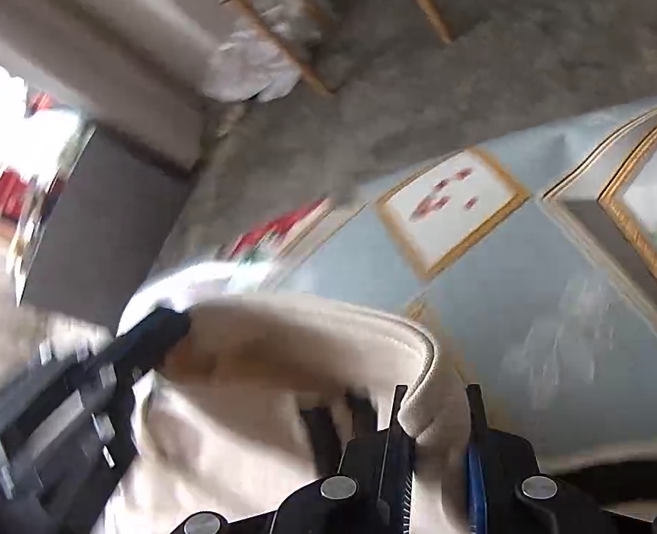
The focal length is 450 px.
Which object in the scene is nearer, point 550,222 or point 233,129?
point 550,222

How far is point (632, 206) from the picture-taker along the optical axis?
0.148 meters

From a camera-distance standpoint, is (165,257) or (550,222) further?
(165,257)

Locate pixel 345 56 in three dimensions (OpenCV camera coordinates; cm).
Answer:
(2.2, -58.6, 116.9)

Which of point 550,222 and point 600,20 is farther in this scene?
point 600,20

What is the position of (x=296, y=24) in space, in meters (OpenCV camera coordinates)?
(-0.130, -0.707, 1.195)

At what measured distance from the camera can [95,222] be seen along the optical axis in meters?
1.231

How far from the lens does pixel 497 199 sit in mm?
190

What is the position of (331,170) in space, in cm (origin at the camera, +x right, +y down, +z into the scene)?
(0.1, -21.7, 101.1)

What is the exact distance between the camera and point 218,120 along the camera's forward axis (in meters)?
1.464

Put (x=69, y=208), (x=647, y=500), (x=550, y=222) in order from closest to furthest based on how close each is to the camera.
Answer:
1. (x=647, y=500)
2. (x=550, y=222)
3. (x=69, y=208)

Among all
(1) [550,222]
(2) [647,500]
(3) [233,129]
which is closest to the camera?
(2) [647,500]

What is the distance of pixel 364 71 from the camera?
3.571 ft

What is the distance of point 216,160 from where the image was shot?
1.365 metres

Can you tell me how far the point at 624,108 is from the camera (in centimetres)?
16.5

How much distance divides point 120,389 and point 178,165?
1367mm

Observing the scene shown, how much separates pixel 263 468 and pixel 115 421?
0.304 ft

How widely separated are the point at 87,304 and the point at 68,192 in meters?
0.367

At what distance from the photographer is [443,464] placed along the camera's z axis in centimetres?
10.5

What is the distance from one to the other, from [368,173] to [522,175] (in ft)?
2.507

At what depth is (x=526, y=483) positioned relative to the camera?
0.228ft

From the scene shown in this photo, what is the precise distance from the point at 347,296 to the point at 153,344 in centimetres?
9.8
